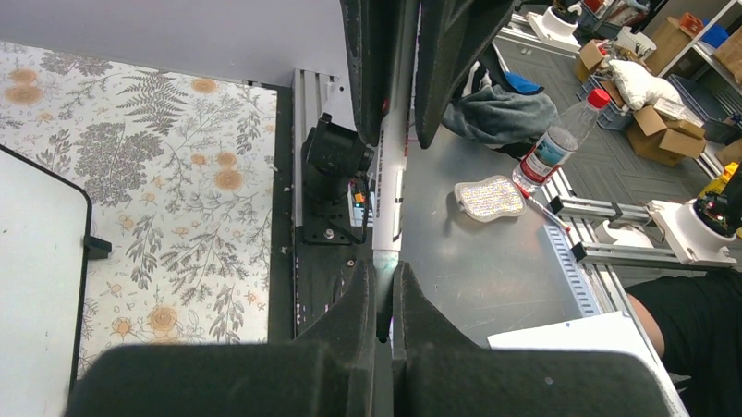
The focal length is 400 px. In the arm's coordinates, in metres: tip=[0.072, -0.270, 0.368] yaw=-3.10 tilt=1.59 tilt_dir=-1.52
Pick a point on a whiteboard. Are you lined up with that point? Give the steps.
Whiteboard: pixel (44, 205)
Where the gripper would land if lowered straight down: (387, 266)
Offset right in the image ≈ -0.288 m
Offset up in the image ≈ 0.189 m
Image right, in the arm's axes = (cos(yaw), sin(yaw)) = (cos(-3.10), sin(-3.10)) = (-0.999, -0.042)
Image up, in the arm's axes = (-sin(yaw), cos(yaw)) = (0.042, -0.999)
Move = offset right × image right + offset up × image up = -0.288 × (-0.999, -0.042) + 0.189 × (0.042, -0.999) = (0.296, -0.177) m
Goal = tip + move = (0.072, -0.270) + (0.296, -0.177) = (0.368, -0.447) m
Length of the move = √(0.296² + (-0.177)²) = 0.345 m
Lined up (within 0.02 m)? 0.345 ≥ 0.02, so no
